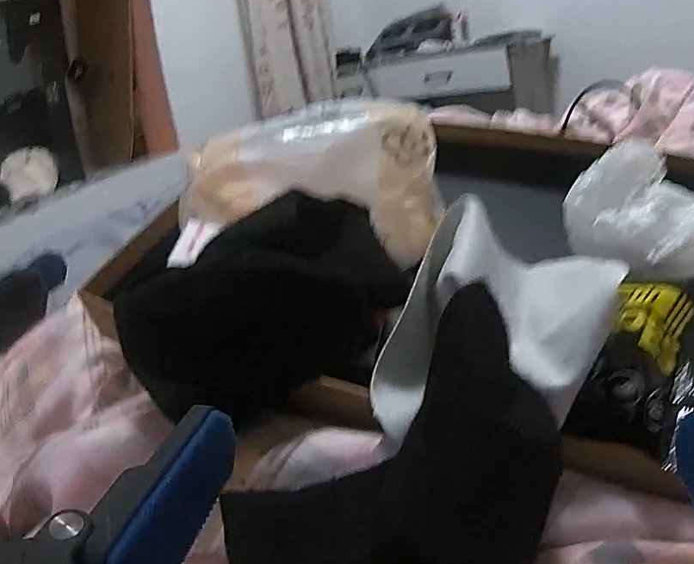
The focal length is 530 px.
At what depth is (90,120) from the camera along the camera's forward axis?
1.975 meters

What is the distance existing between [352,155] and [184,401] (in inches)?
5.81

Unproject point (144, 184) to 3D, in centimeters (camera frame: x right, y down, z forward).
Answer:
(-68.7, -31.3, 167.4)

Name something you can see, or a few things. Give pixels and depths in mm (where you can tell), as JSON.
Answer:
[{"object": "grey cloth", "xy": [515, 304]}, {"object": "cardboard box", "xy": [627, 463], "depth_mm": 140}, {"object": "white plastic bag", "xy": [661, 209], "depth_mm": 167}, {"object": "cream plastic bag", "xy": [317, 166], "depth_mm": 259}, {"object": "black sock", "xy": [386, 536], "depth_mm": 114}]

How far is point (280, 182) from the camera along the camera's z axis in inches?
10.16

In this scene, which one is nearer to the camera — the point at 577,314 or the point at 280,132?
the point at 577,314

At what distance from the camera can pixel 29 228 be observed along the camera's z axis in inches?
54.35

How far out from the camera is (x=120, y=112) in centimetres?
184.4

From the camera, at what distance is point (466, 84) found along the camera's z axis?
6.000ft

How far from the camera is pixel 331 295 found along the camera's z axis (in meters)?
0.187

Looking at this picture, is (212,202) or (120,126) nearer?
(212,202)

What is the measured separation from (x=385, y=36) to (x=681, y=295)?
2316 millimetres

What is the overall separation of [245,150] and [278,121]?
0.026m

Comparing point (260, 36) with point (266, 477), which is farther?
point (260, 36)

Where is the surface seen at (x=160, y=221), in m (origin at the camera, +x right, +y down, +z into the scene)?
(-0.114, -0.035, 0.309)

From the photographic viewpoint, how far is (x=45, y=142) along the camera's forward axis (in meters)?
1.658

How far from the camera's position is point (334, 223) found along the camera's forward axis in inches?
8.98

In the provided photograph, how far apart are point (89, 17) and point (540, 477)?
7.448 ft
